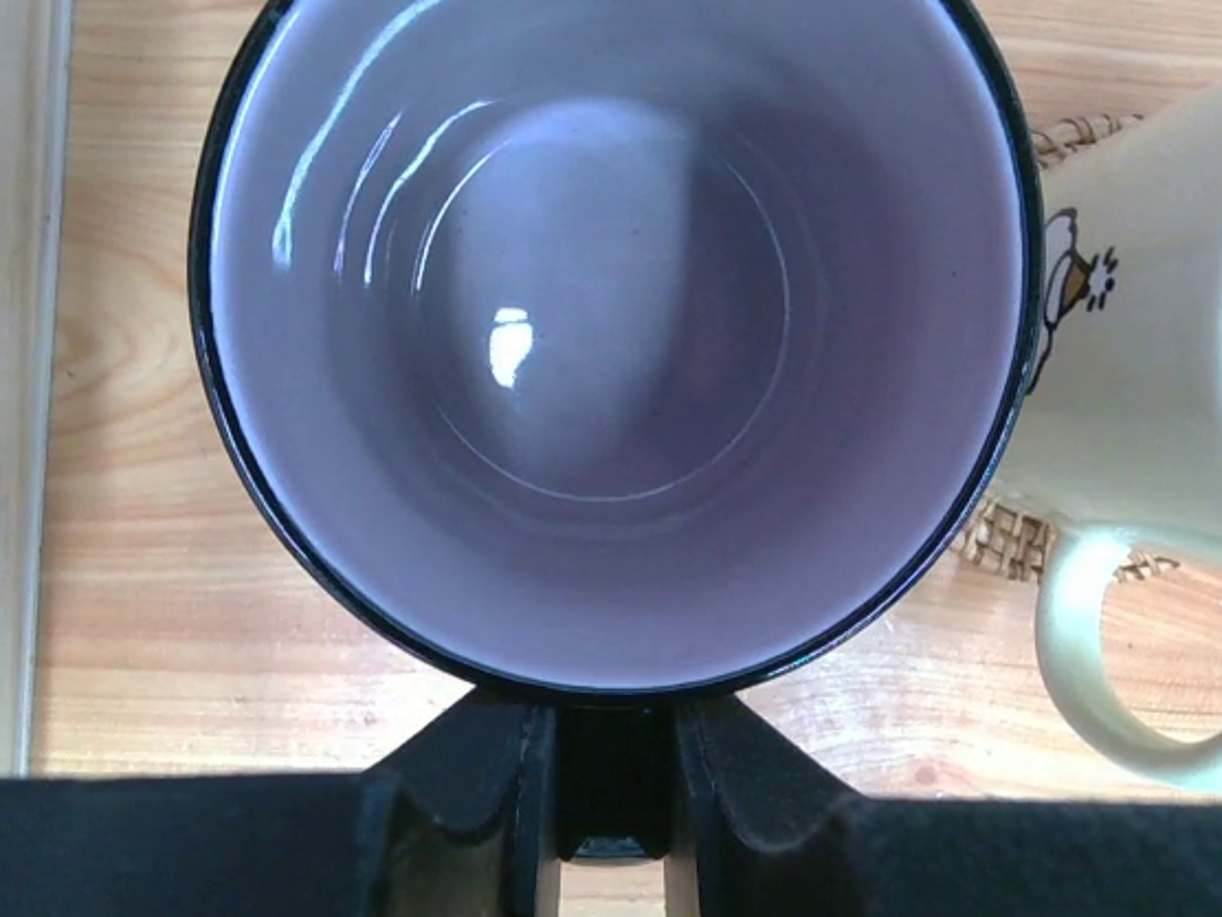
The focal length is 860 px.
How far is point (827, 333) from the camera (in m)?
0.126
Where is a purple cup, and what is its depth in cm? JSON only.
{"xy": [616, 315], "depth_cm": 13.8}
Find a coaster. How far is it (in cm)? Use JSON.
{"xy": [1007, 544], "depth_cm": 20.1}
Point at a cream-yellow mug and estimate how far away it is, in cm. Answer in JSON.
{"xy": [1163, 436], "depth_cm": 11.4}
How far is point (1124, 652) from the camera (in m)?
0.212
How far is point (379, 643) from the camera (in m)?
0.202
